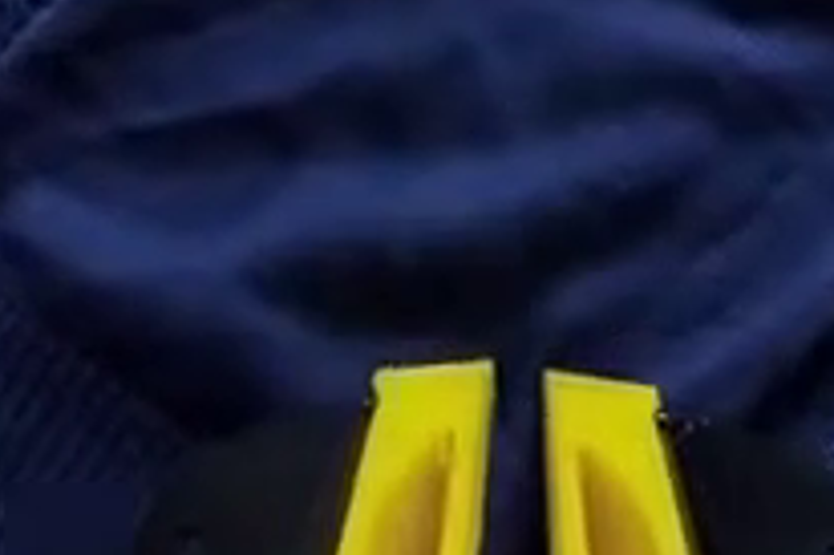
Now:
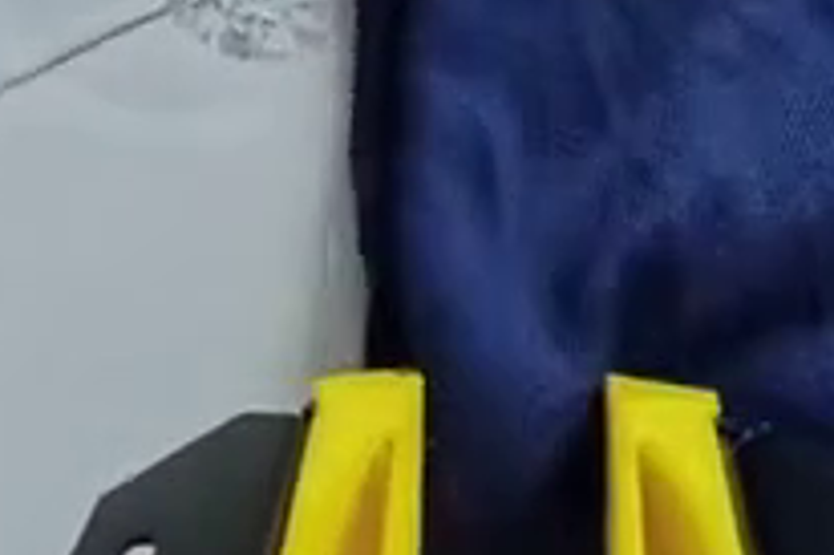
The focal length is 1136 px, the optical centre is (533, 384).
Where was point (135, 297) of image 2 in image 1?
out of view
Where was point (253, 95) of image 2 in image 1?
out of view
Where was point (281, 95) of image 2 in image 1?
out of view
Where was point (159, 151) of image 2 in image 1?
out of view
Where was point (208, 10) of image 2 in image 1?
out of view
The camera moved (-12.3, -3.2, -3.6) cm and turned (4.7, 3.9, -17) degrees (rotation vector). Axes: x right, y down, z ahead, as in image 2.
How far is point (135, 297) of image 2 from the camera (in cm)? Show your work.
Match in image 1: out of view, so can't triangulate
Depth ≈ 18.9 cm
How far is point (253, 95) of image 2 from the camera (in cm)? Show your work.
Match in image 1: out of view, so can't triangulate
Depth ≈ 20.1 cm
